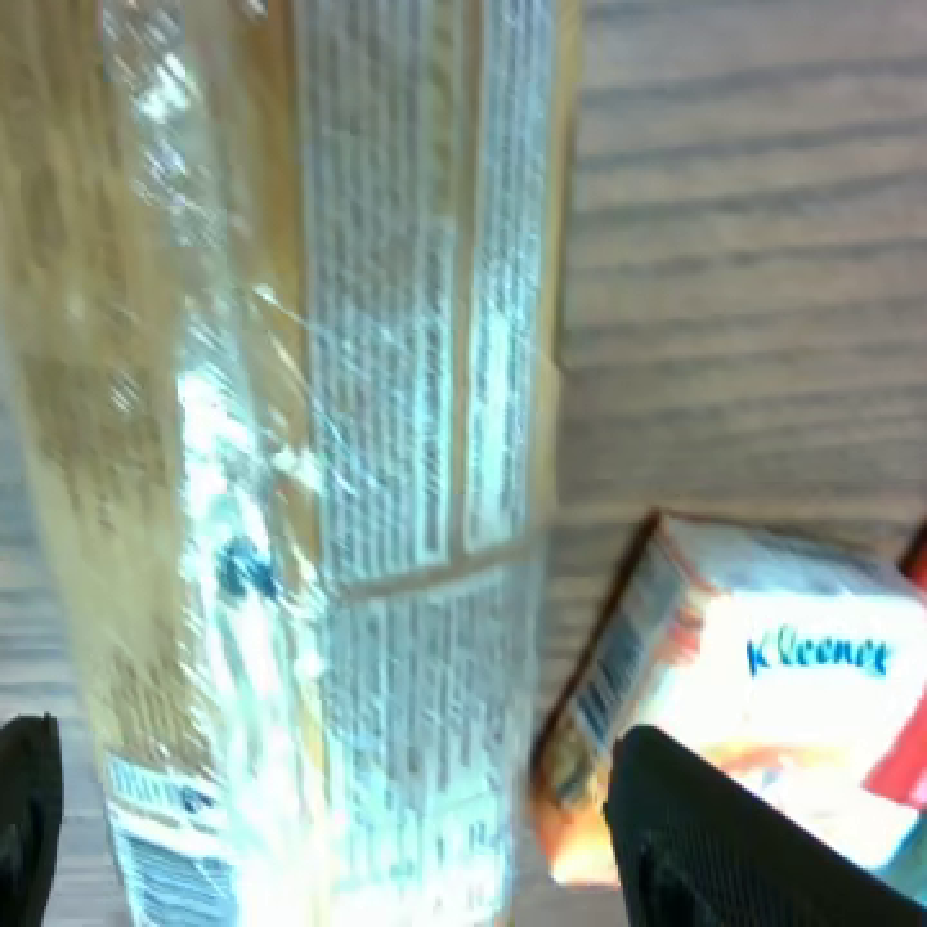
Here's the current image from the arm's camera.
Need to know: does aligning with the packet @ <771, 642> require a leftward move of the jaws? Yes or no? -> No.
What move in the plane normal to the approach direction makes the tool tip face the barcode @ <186, 887> head-on, in cm? -> left by 2.9, then down by 6.3
